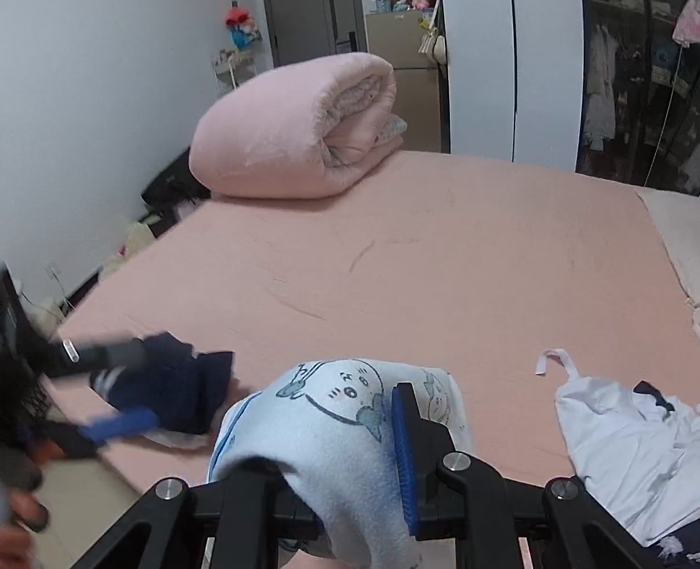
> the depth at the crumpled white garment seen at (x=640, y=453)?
About 10.7 inches.
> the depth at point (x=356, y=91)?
About 42.3 inches.
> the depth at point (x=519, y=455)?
About 14.6 inches.
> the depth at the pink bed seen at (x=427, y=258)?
About 29.4 inches.
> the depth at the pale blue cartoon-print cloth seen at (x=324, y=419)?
About 3.4 inches.
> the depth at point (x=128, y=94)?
About 65.5 inches.
